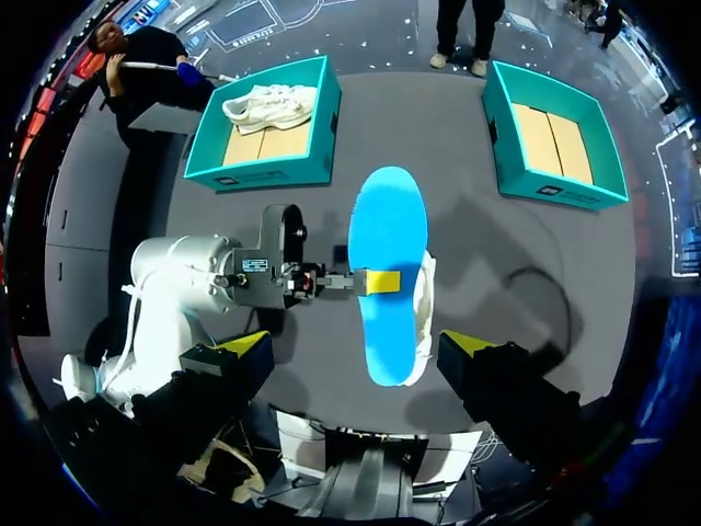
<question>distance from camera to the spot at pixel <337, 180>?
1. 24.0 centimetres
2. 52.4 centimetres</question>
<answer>2. 52.4 centimetres</answer>
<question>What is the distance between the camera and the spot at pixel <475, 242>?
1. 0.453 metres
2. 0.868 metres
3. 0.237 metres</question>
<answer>1. 0.453 metres</answer>
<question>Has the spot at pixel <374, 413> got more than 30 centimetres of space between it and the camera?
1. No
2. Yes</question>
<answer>2. Yes</answer>
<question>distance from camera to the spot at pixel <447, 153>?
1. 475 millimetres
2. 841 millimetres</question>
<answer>1. 475 millimetres</answer>
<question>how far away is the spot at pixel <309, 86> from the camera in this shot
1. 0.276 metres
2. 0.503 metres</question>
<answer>2. 0.503 metres</answer>
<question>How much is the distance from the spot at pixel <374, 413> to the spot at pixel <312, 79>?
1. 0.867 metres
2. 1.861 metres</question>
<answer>1. 0.867 metres</answer>
